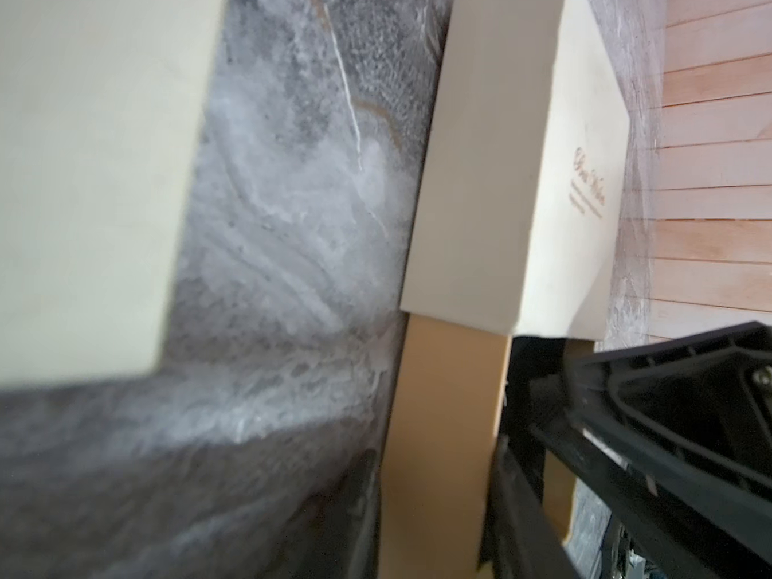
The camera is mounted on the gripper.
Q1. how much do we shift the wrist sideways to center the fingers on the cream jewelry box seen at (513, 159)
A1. Right 0.019 m.

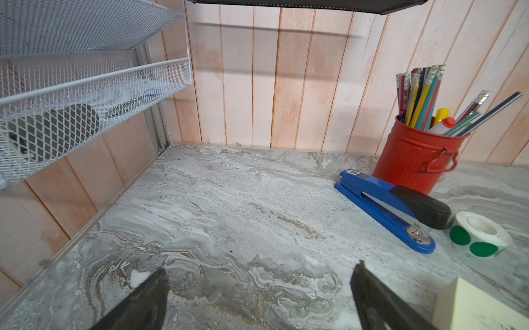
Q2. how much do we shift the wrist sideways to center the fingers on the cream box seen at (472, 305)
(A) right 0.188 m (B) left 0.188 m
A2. A

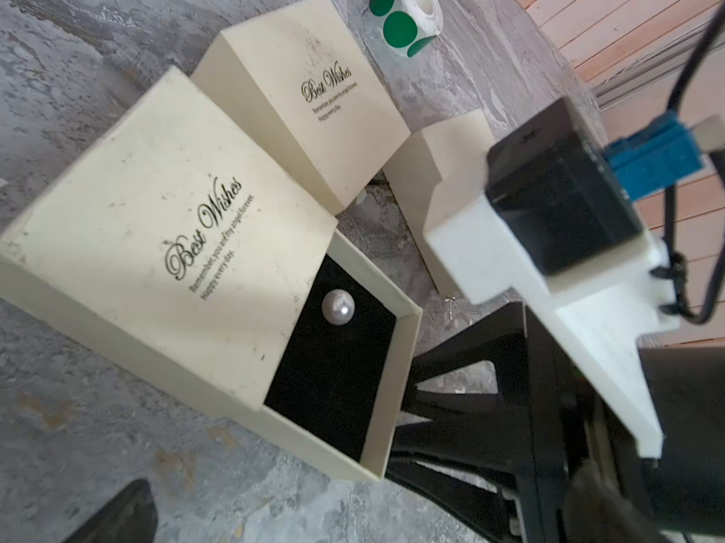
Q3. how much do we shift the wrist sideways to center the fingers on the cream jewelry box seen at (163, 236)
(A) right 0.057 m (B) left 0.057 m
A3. B

